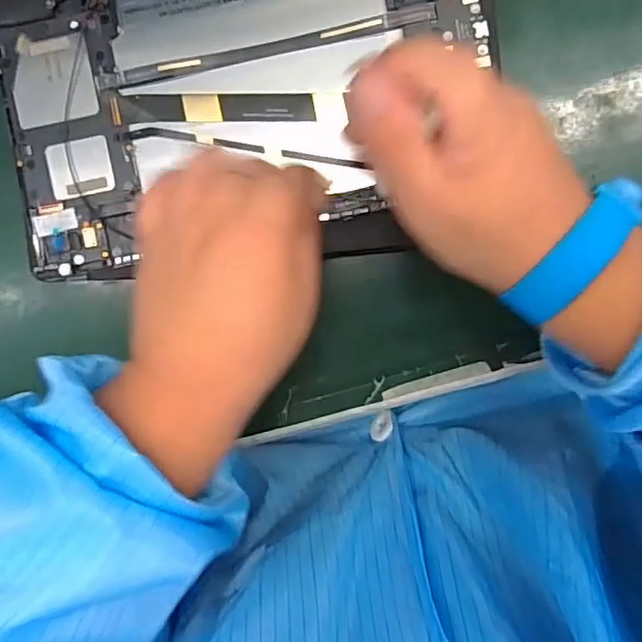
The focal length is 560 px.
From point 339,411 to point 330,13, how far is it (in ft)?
0.682

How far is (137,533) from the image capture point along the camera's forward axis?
20.5cm

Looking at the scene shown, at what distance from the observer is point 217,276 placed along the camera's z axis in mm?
221

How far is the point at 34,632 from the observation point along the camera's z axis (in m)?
0.201

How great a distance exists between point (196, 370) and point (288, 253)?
0.060m

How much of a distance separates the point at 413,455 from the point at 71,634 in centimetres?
18.0

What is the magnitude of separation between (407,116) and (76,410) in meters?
0.157

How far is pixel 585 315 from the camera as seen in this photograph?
0.205m

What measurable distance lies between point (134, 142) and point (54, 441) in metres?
0.150

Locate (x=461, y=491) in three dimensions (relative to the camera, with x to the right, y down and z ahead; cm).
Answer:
(7.3, 8.8, 29.6)

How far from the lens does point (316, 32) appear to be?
0.266m

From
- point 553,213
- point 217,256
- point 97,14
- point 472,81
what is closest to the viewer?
point 472,81

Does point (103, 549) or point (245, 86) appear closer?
point (103, 549)

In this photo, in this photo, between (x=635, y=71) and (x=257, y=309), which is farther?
(x=635, y=71)

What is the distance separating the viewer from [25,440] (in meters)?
0.210

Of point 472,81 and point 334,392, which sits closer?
point 472,81

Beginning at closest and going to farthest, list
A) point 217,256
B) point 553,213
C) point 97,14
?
point 553,213, point 217,256, point 97,14

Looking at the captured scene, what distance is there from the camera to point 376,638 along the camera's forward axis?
23.6 cm

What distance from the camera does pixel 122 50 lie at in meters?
0.275

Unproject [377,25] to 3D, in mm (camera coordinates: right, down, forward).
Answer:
(28, -145, 261)

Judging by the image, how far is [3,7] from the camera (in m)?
0.274

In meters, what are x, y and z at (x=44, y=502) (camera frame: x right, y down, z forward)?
(-0.094, 0.061, 0.203)

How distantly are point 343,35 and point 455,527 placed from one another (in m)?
0.246
